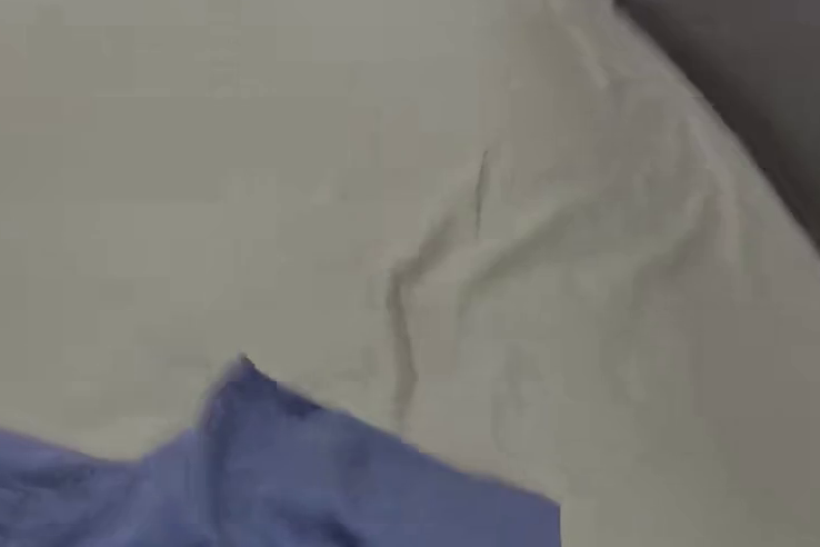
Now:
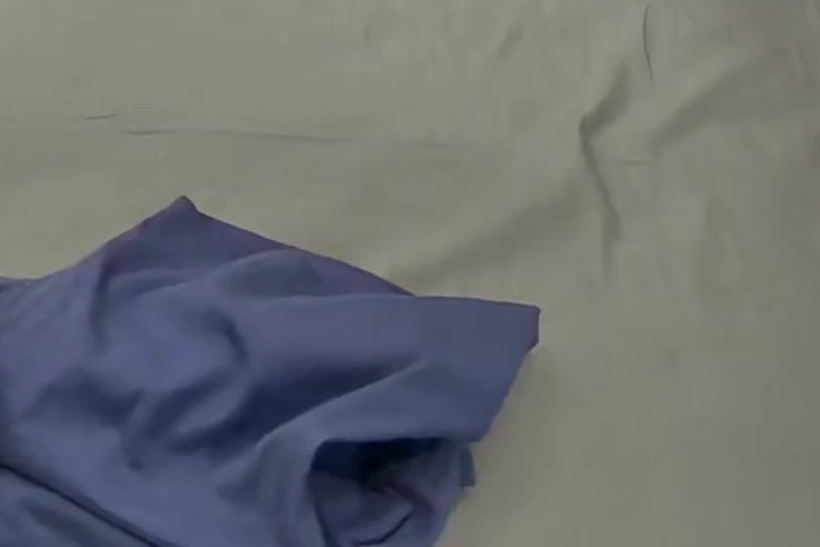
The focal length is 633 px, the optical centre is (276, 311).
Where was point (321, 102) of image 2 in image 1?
[163, 258]
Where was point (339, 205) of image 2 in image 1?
[163, 360]
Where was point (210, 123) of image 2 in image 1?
[62, 276]
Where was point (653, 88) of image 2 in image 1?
[484, 236]
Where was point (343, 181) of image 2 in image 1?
[170, 338]
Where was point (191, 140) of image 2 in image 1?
[44, 292]
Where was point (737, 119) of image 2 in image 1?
[566, 262]
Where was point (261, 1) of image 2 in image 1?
[127, 150]
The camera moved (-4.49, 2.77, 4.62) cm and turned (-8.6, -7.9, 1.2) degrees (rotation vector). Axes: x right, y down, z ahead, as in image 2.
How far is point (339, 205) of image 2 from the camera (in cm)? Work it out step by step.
Same point in image 1: (163, 360)
Lens distortion: small
Without the rotation = (163, 360) rotated by (8.6, 7.9, -1.2) degrees = (252, 266)
Parallax in x = 252 − 339 = -87 px
Pixels from centre = 252 − 276 = -24 px
Depth = (focal length × move right − pixels from centre × move ahead) / parallax = (633 × (-4.49) − (-24) × 4.62) / (-87) = (-2842.17 − (-110.88)) / (-87) = -2731.29 / (-87) = 31.4 cm
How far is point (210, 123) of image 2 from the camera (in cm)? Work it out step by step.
Same point in image 1: (62, 276)
Lens distortion: too large to triangulate
Estimated depth ≈ 34.7 cm
